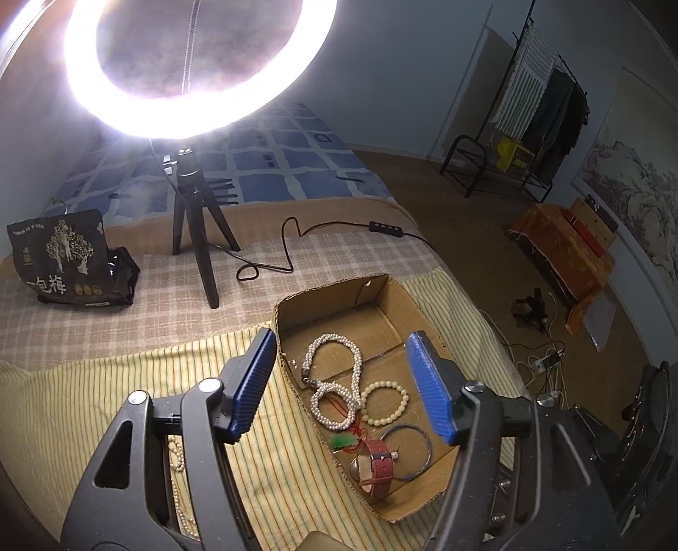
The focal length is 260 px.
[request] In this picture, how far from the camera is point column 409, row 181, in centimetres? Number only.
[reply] 155.4
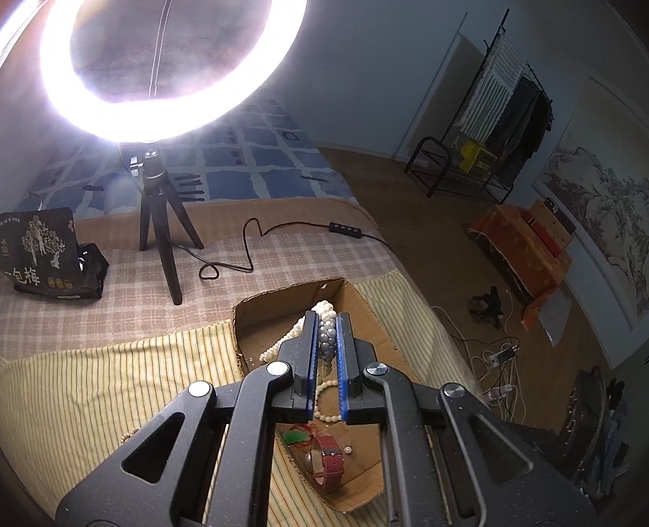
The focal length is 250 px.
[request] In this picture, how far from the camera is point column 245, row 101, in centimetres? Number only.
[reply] 104.1
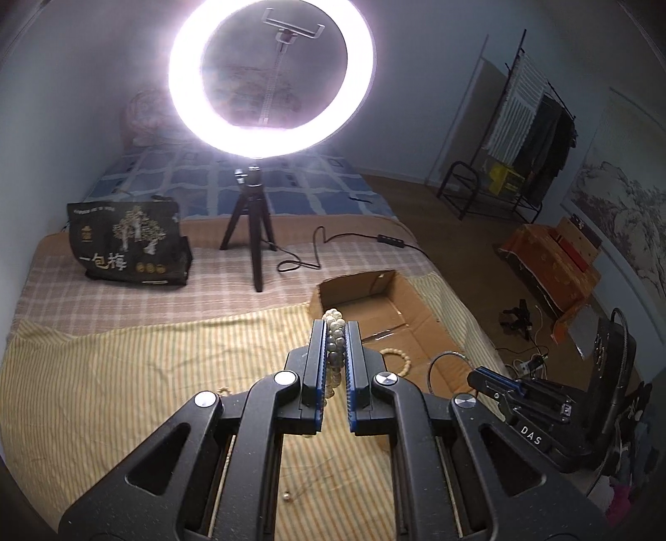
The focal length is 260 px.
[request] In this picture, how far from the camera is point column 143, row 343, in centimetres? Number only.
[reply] 28.7
